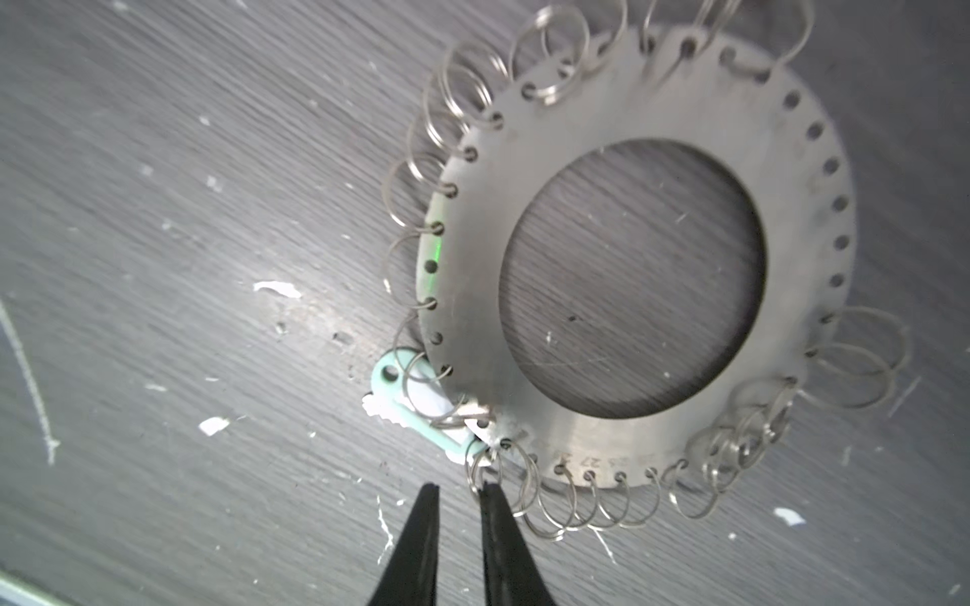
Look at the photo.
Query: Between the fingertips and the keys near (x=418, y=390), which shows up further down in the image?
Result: the fingertips
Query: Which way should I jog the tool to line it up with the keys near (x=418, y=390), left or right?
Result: left
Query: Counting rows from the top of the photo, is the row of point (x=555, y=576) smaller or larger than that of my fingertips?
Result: larger
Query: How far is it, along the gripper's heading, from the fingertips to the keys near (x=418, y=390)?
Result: around 4 centimetres
